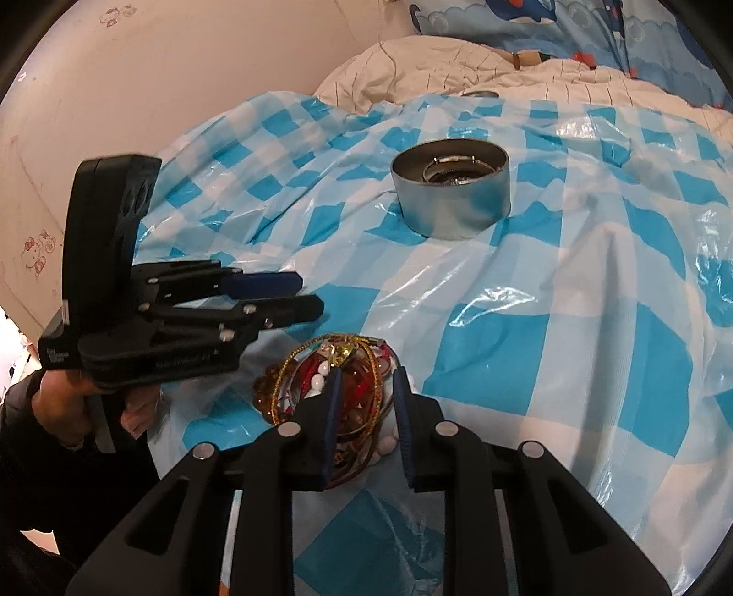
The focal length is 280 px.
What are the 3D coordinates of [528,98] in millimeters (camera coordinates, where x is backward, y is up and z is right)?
(-418, 463, 356)

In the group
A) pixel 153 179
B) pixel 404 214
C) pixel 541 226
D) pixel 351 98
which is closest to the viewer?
pixel 153 179

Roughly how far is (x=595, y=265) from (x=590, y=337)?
0.143 feet

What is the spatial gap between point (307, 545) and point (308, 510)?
0.061 ft

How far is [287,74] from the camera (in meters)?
0.706

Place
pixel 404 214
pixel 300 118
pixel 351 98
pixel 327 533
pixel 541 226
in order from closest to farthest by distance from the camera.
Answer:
1. pixel 327 533
2. pixel 541 226
3. pixel 404 214
4. pixel 300 118
5. pixel 351 98

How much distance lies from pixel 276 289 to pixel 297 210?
177 mm

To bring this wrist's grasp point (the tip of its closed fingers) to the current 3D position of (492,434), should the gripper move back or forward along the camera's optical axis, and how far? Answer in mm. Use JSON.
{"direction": "back", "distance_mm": 31}

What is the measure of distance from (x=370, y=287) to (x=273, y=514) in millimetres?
160

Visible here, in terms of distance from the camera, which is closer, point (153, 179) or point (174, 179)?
point (153, 179)

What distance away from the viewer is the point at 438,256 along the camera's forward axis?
0.192 meters

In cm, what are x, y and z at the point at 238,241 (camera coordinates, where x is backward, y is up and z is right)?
(-35.8, 9.3, -18.1)

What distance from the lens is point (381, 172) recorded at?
13.46 inches

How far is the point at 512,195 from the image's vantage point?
8.26 inches

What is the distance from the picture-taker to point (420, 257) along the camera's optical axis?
19.8cm

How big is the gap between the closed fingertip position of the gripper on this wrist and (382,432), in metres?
0.023

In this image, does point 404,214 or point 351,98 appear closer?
point 404,214

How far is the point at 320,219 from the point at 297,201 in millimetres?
75

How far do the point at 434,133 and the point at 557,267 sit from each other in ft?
1.023

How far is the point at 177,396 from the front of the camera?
0.177m

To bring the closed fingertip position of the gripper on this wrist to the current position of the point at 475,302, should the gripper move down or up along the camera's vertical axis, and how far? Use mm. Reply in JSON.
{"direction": "up", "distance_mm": 39}

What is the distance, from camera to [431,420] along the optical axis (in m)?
0.086

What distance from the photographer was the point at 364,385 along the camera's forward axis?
0.437 feet

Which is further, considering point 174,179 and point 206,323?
point 174,179

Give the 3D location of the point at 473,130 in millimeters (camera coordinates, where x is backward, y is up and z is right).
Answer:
(-316, 246, 146)

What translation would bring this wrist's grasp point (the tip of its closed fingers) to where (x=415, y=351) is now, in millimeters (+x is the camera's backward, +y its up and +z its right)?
(-25, 12, 25)

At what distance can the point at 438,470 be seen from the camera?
0.217 feet
